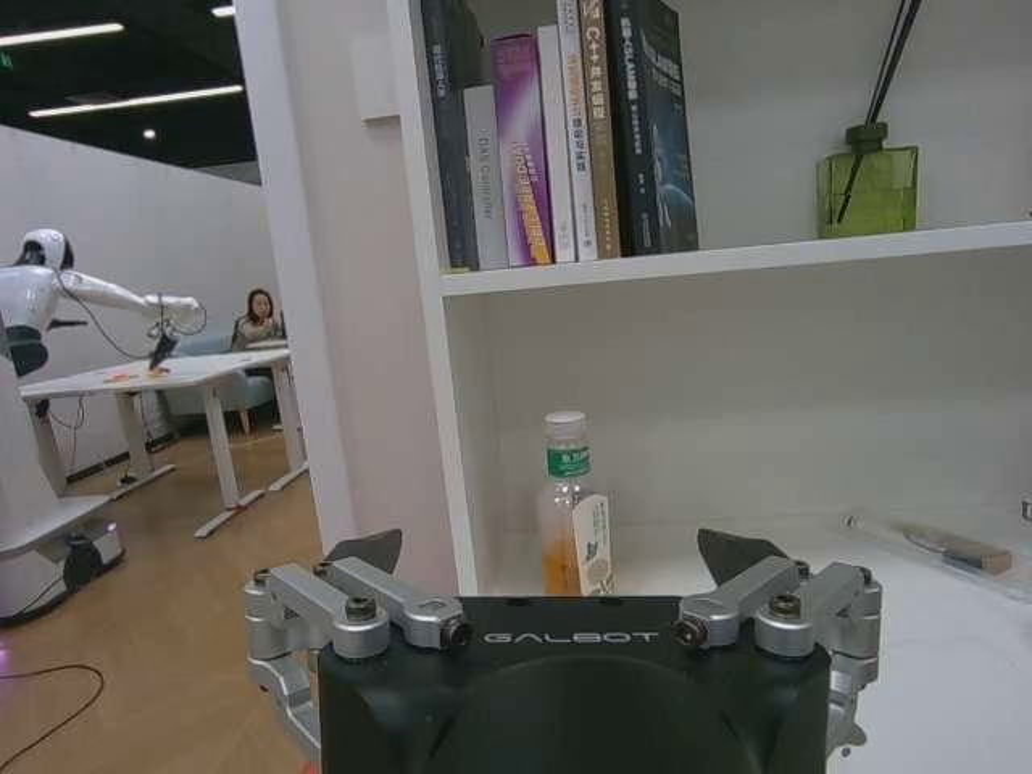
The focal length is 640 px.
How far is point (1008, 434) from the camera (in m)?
0.77
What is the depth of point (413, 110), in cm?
49.9
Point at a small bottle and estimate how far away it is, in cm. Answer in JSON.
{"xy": [571, 508], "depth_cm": 59.7}
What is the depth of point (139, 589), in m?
2.51
